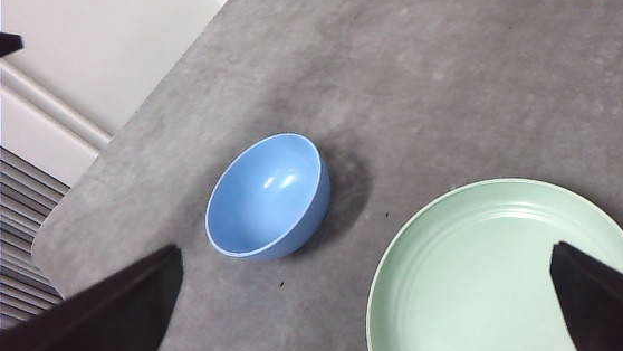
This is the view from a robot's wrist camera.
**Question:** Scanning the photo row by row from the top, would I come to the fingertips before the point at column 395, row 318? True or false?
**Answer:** True.

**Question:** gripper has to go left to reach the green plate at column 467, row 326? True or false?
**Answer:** false

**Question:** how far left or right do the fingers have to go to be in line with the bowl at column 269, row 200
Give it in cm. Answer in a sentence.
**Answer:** Lining my fingers up with the bowl at column 269, row 200 takes a sideways move of 10.4cm left.

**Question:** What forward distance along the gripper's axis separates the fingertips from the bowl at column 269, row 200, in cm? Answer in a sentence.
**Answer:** Ignoring sideways offset, the bowl at column 269, row 200 is ahead of the fingertips along the gripper's pointing direction by 37.5cm.

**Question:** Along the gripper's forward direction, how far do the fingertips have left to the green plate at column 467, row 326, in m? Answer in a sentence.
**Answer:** In the gripper's forward direction, the gap from the tips to the green plate at column 467, row 326 measures 0.193m.

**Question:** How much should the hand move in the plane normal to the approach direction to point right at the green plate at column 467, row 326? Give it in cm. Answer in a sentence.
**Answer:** Aligning the claw with the green plate at column 467, row 326 in the gripper frame takes 7.4cm right and 19.3cm down.

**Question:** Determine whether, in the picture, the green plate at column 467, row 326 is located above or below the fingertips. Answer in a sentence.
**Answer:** In the picture, the green plate at column 467, row 326 is below the fingertips.

